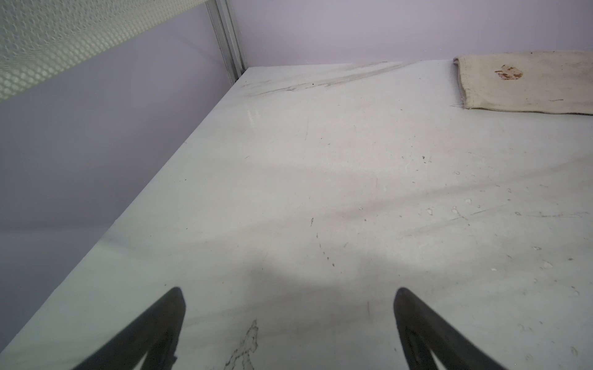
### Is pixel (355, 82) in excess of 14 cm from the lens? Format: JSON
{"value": true}

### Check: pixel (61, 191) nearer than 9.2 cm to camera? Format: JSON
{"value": false}

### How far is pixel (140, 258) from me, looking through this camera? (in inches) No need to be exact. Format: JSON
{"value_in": 7}

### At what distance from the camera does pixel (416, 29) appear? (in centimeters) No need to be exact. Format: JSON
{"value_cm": 32}

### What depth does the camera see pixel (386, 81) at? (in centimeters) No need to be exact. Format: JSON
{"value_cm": 31}

